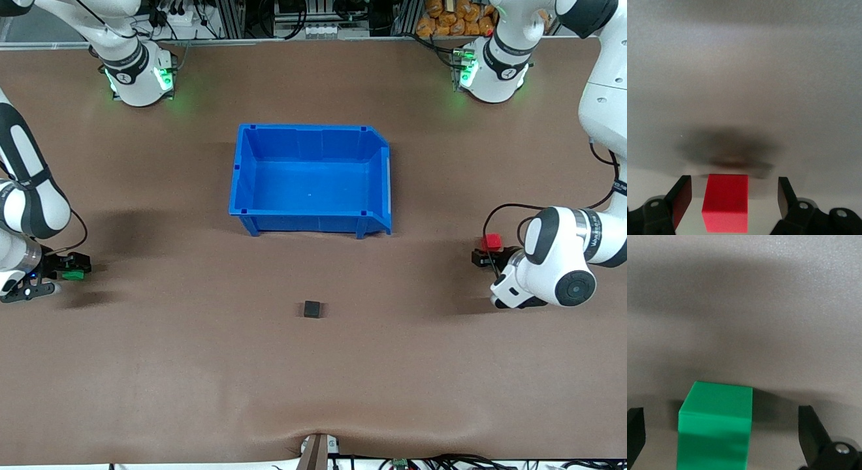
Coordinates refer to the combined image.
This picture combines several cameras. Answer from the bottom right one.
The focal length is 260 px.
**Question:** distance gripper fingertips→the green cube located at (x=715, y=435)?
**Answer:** The green cube located at (x=715, y=435) is 4.0 cm away.

